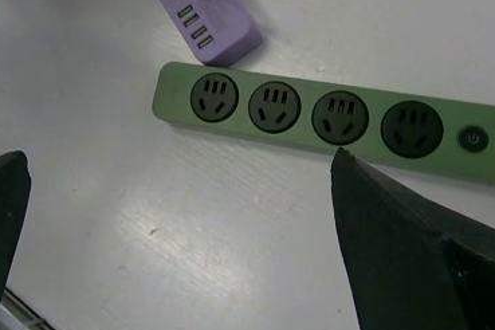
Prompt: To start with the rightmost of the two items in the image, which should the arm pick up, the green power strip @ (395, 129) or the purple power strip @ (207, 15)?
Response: the green power strip

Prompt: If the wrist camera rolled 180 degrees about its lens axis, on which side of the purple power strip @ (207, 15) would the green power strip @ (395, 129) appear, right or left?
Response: left

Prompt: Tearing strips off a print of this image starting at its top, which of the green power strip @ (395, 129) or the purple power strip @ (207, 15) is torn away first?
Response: the purple power strip

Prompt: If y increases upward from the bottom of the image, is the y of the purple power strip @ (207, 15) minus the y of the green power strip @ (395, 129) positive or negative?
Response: positive

